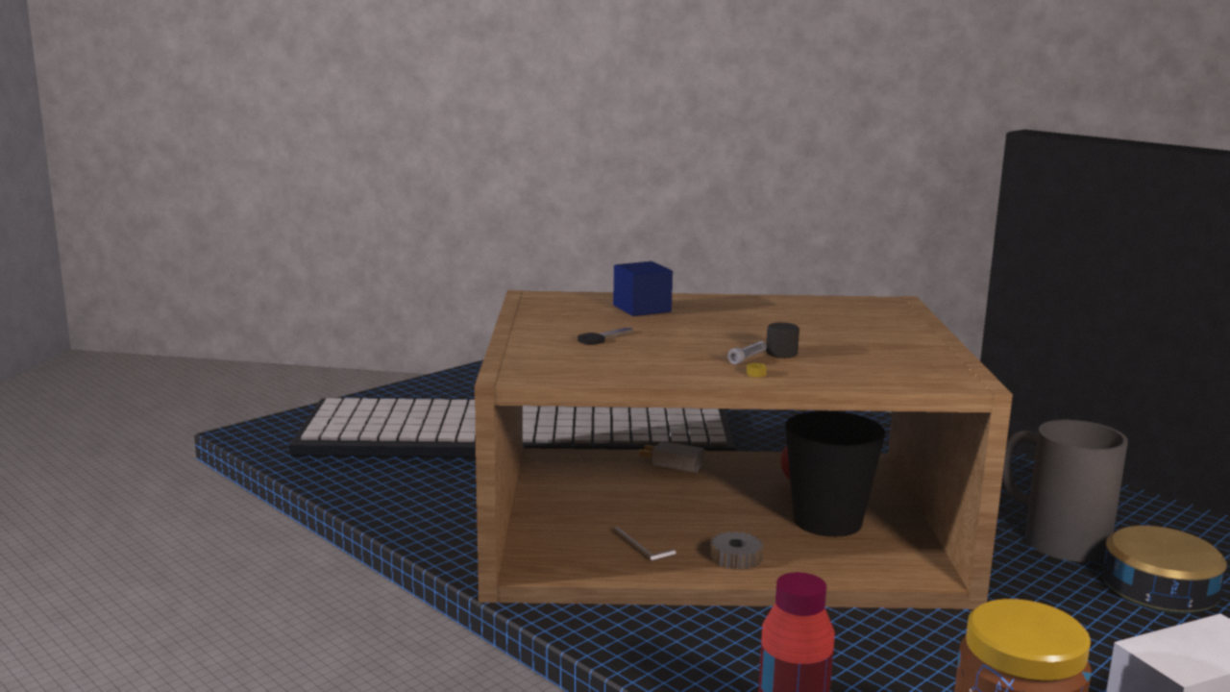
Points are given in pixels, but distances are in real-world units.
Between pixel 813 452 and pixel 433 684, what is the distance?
144.9cm

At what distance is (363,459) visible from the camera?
3.719ft

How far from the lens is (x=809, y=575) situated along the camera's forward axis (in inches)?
28.18

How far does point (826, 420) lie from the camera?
1000 millimetres

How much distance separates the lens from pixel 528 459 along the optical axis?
1.11m

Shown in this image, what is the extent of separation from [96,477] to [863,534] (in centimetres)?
261.2

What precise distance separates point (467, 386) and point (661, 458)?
0.34 meters

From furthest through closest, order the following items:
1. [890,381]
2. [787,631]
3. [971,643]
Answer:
[890,381] → [787,631] → [971,643]

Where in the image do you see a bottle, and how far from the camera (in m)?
[797,637], 0.695 m

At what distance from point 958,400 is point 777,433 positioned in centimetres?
39.7

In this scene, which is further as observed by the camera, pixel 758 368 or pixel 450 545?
pixel 450 545

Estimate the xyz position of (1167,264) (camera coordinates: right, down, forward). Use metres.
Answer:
(0.978, -0.144, 2.079)

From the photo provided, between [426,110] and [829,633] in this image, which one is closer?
[829,633]

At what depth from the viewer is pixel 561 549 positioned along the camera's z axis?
933 mm

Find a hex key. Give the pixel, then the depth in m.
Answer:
(642, 548), 0.928 m

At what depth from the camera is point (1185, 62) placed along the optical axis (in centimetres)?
325.2

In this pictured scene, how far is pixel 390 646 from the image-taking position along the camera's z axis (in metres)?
2.31

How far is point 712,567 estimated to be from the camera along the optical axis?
2.979 feet

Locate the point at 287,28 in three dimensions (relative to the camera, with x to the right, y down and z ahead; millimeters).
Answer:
(-1014, -984, 3636)
